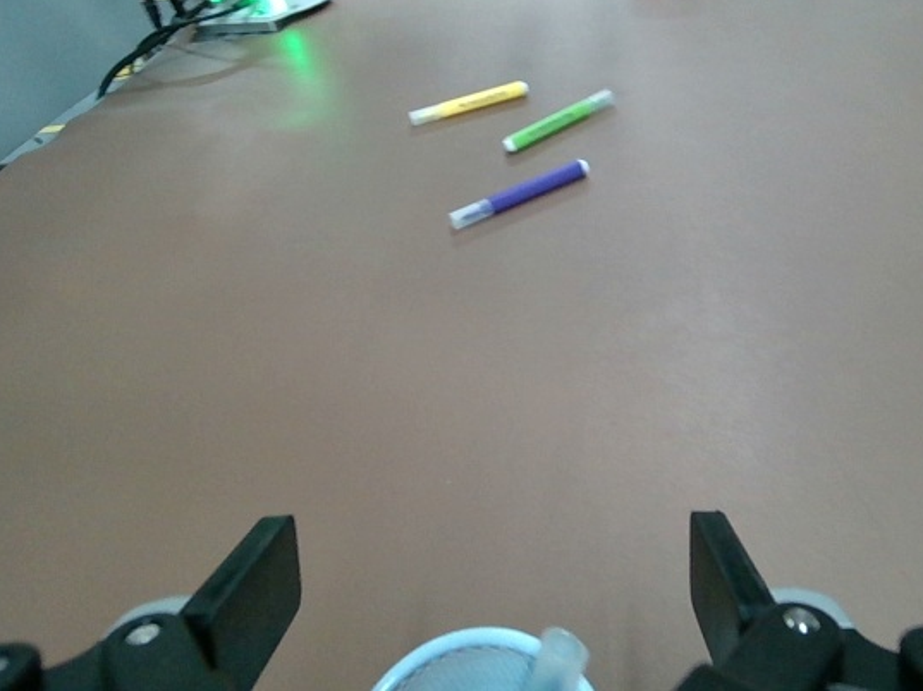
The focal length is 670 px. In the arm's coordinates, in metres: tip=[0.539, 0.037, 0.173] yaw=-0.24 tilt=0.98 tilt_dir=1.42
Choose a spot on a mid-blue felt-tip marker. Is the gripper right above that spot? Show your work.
Mid-blue felt-tip marker: at (559, 655)
Where the gripper would land: (541, 653)
Offset right in the picture ≈ 0.007 m
Offset up in the picture ≈ -0.001 m
Picture right, in the arm's axes = (cos(yaw), sin(yaw)) = (cos(-0.24), sin(-0.24)) = (0.971, -0.238)
Picture up, in the arm's axes = (-sin(yaw), cos(yaw)) = (0.238, 0.971)
Move = offset right * picture right + offset up * picture up = 0.007 * (0.971, -0.238) + (-0.001) * (0.238, 0.971) = (0.007, -0.003) m
Goal = tip + move = (0.539, 0.037) + (0.007, -0.003) = (0.546, 0.034) m
Length of the move = sqrt(0.007^2 + (-0.003)^2) = 0.008 m
Lined up (within 0.02 m)? 0.008 < 0.02, so yes
